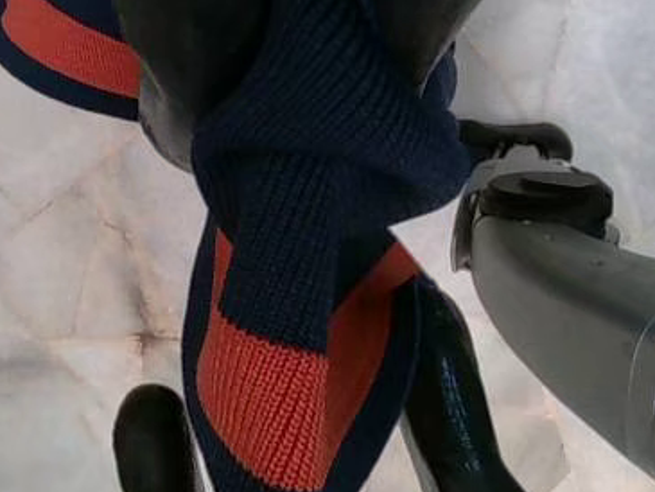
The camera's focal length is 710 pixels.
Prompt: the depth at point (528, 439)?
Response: Point (528, 439) sits about 945 mm away.

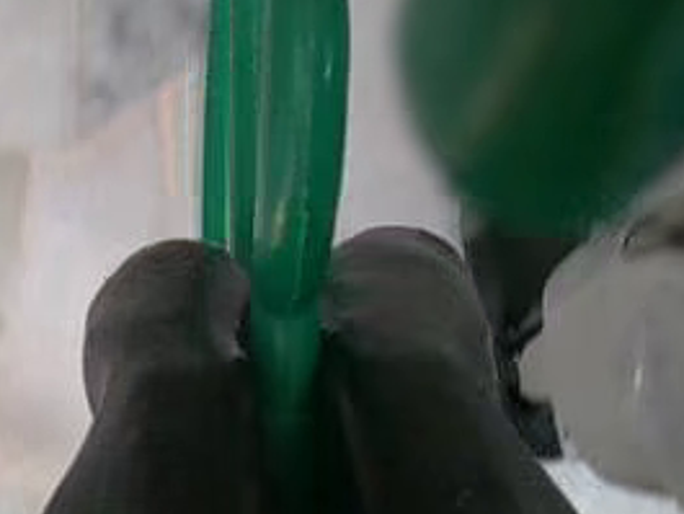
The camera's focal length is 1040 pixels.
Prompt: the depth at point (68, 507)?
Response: Point (68, 507) sits about 67 mm away.

